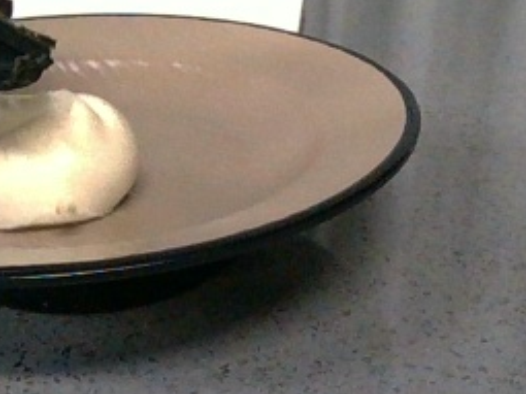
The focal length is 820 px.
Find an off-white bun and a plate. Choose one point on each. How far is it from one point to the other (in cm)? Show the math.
Off-white bun: pixel (31, 159), depth ≈ 23.4 cm
Plate: pixel (271, 128), depth ≈ 30.9 cm
Difference across the image ≈ 7.1 cm
Depth difference = 30.9 − 23.4 = 7.5 cm
Distance = √(difference across the image² + depth difference²) = √(7.1² + 7.5²) = 10.3 cm
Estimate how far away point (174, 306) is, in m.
0.26
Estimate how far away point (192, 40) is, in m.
0.35
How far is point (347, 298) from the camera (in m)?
0.27
